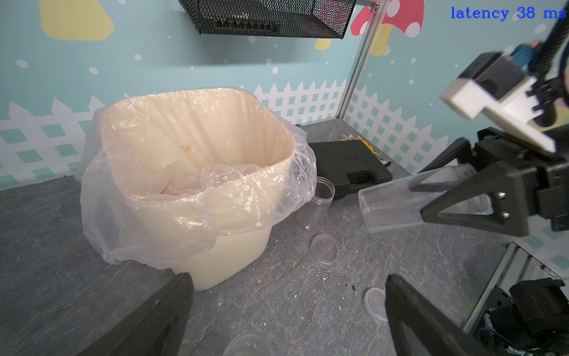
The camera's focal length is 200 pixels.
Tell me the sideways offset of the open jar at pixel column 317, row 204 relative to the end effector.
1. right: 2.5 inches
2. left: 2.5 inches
1. right: 2.5 inches
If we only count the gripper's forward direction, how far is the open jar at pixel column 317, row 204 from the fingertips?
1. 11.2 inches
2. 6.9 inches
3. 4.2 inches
1. 11.2 inches
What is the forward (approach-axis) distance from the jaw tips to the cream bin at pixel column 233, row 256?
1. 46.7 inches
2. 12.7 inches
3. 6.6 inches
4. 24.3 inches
3. 6.6 inches
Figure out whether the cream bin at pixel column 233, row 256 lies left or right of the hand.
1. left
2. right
1. left
